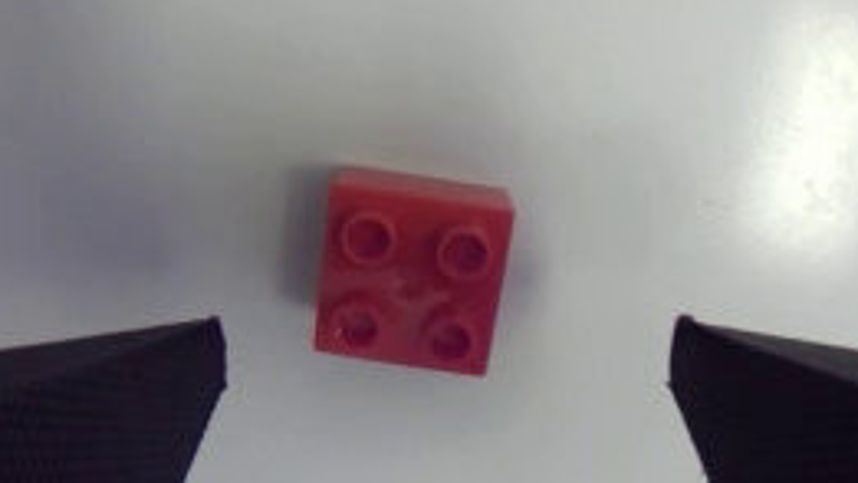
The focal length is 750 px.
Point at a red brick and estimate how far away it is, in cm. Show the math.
Pixel: (415, 264)
Edges: (320, 257), (502, 285)
Span in pixels = √((502 - 320)² + (285 - 257)²) = 184 px
True span ≈ 3.1 cm
Distance from the camera = focal length · true span / span in pixels = 750 · 3.1 / 184 = 12.6 cm
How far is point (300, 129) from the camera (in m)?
0.14
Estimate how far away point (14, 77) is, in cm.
14.0
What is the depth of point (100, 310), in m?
0.15
